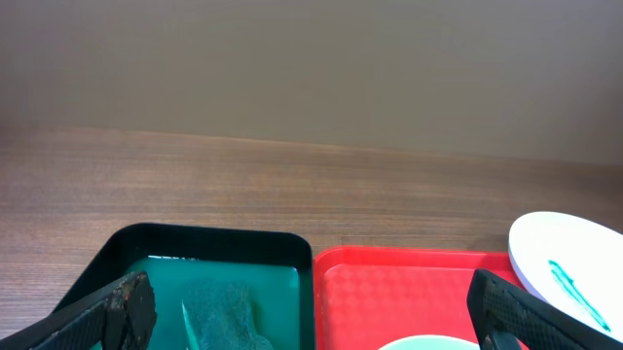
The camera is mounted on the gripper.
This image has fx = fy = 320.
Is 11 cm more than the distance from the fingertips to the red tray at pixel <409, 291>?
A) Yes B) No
B) No
